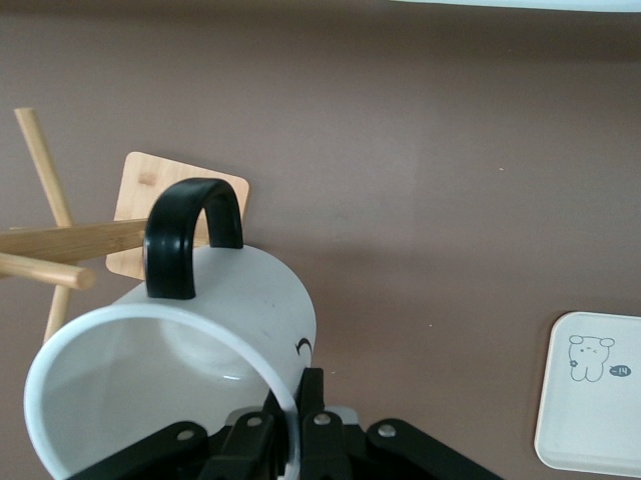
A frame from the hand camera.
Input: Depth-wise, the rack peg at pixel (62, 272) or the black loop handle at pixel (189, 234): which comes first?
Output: The black loop handle.
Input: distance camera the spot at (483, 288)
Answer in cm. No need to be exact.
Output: ~50 cm.
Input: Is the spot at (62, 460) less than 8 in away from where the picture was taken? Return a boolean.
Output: True
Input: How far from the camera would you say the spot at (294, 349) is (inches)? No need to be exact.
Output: ~6 in.
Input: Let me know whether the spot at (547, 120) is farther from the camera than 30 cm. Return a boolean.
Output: True
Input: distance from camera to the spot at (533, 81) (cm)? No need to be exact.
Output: ~48 cm.
